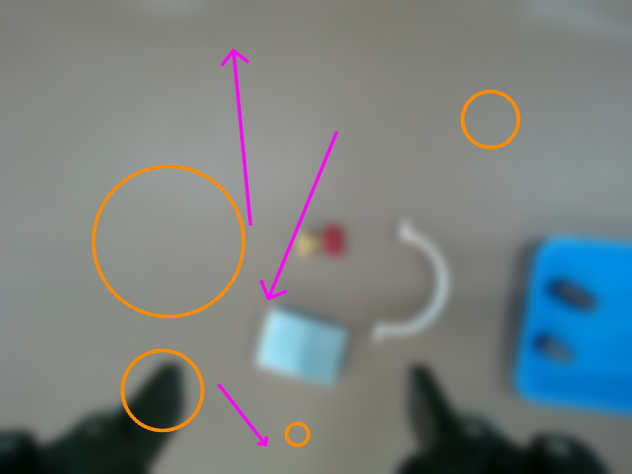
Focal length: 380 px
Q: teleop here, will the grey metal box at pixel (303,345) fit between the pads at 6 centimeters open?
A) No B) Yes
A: A
